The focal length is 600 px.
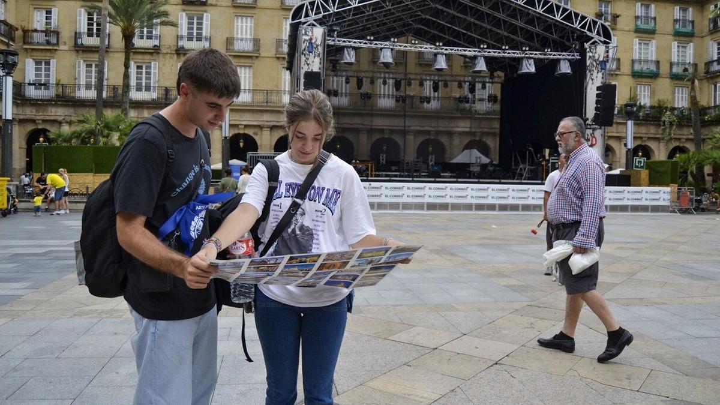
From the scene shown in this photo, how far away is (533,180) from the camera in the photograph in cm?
2734

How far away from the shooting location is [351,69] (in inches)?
1463

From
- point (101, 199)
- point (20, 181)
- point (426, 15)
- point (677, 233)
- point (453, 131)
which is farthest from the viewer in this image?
point (453, 131)

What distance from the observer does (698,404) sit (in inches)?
147

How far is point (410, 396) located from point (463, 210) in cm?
1867

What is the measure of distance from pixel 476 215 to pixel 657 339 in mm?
15762

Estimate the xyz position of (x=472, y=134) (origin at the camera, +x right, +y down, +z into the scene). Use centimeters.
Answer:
(711, -428, 3791)

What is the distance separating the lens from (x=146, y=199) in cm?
199

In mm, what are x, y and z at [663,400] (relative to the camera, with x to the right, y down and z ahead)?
(1913, 1249, 3785)

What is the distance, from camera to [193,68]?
204cm

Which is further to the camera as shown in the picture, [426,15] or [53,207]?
[426,15]

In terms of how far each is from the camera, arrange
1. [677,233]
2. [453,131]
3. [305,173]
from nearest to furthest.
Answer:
[305,173], [677,233], [453,131]

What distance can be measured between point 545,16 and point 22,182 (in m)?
24.4

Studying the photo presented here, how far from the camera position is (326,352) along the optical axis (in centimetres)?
257

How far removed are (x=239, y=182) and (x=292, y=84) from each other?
13482 mm

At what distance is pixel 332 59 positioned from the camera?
2883 centimetres

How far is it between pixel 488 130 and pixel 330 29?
17.3 m

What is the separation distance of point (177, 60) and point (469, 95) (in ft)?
59.0

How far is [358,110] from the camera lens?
120ft

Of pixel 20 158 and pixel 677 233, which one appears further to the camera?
pixel 20 158

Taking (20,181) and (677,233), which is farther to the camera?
(20,181)

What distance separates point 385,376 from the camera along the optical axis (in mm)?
4145

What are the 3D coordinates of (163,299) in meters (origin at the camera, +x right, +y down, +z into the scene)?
(-0.70, 0.35, 2.15)
